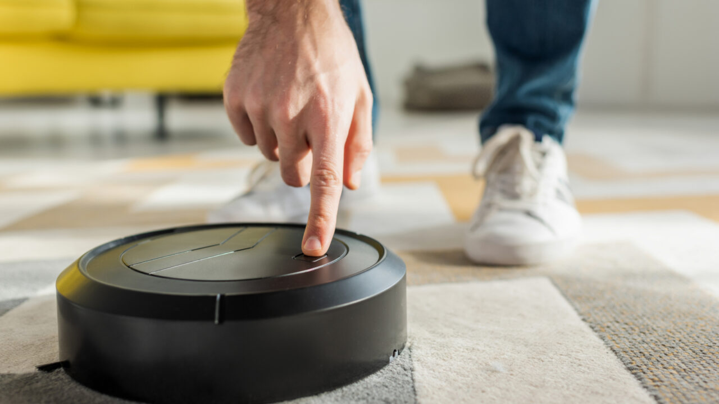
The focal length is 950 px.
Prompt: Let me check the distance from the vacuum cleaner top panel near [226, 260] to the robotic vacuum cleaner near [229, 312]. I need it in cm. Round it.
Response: about 11 centimetres

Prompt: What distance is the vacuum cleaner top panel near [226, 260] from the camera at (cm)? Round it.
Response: about 91 centimetres

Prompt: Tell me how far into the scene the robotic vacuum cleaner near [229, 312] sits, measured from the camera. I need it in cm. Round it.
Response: about 81 centimetres

